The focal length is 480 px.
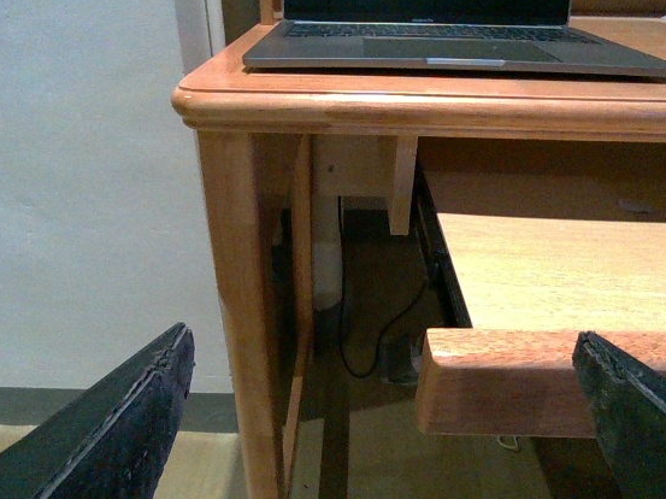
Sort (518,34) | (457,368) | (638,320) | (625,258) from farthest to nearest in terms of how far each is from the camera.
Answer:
1. (518,34)
2. (625,258)
3. (638,320)
4. (457,368)

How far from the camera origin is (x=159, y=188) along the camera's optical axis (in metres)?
0.66

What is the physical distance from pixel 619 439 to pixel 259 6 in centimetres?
62.4

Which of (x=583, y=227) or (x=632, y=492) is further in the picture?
(x=583, y=227)

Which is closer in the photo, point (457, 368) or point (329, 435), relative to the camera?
point (457, 368)

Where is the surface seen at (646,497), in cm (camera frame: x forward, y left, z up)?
(8.1, -5.4, -4.2)

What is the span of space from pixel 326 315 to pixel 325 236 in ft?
0.70

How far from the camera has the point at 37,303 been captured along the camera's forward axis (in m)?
0.78

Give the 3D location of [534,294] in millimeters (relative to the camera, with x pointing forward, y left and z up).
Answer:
(253, -107, -24)

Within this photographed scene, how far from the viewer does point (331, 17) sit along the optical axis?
51.3cm

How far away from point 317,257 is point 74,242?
469mm

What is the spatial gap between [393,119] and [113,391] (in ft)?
0.81

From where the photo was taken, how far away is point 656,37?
504 millimetres

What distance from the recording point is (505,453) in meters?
0.91

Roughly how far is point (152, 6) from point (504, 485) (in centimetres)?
92.4

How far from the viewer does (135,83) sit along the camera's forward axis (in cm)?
58.8

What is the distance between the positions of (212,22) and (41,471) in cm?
67.4

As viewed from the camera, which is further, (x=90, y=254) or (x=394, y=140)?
(x=90, y=254)

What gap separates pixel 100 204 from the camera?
676 mm

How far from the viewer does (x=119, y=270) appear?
0.74m

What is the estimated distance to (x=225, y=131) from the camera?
0.32 metres

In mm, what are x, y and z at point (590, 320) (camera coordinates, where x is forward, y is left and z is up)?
(236, -128, -35)

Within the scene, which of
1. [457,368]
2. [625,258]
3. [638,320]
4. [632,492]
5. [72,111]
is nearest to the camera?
[632,492]
